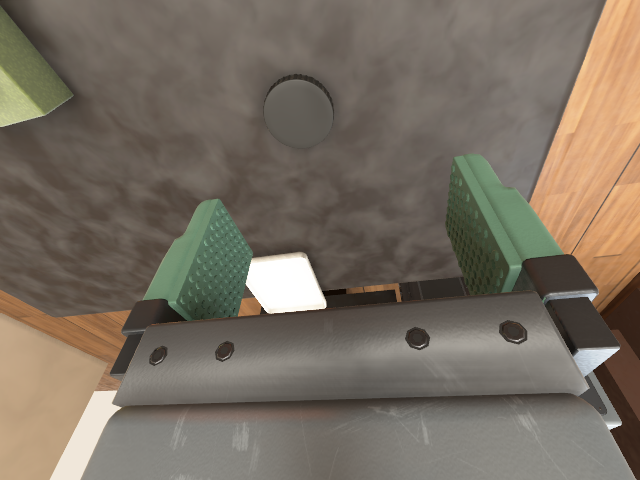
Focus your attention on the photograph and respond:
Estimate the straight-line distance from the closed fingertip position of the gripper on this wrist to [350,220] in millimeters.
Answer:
272

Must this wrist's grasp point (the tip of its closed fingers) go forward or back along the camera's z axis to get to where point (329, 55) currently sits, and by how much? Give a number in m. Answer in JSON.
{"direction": "forward", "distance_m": 0.123}

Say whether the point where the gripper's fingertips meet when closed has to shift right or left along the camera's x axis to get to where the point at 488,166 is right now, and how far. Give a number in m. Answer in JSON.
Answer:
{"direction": "right", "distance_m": 0.050}

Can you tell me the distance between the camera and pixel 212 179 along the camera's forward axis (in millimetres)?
356

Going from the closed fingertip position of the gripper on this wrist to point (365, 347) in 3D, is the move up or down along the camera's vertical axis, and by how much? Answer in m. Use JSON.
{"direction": "down", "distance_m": 0.035}

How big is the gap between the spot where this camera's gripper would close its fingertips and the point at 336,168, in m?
0.221

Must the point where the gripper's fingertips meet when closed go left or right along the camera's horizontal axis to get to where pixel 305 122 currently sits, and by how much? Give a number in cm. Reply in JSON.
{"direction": "left", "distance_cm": 2.1}

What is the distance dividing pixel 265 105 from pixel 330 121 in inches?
2.49

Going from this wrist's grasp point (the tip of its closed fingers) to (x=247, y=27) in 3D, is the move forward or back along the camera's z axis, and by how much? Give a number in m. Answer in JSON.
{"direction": "forward", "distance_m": 0.110}

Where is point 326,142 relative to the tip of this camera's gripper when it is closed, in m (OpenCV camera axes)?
(0.000, -0.093, 0.184)

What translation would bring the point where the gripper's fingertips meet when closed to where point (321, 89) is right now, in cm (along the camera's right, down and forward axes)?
(-0.6, -12.4, 13.3)

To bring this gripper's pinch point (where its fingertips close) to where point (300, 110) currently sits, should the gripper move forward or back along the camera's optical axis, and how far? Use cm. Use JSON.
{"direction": "forward", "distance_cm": 14.7}

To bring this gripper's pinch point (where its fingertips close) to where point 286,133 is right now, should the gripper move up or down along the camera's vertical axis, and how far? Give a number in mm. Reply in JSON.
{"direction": "up", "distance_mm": 96}

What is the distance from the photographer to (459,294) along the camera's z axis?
33.83 inches

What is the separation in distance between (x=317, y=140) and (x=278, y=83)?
64mm

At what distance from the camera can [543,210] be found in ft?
4.564

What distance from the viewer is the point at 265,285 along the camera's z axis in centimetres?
52.3

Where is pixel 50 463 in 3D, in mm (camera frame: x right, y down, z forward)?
(-2368, 1964, 2560)

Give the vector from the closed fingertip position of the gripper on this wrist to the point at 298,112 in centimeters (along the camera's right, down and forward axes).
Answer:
(-2.8, -11.0, 14.8)

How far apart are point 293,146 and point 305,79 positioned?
0.066 m
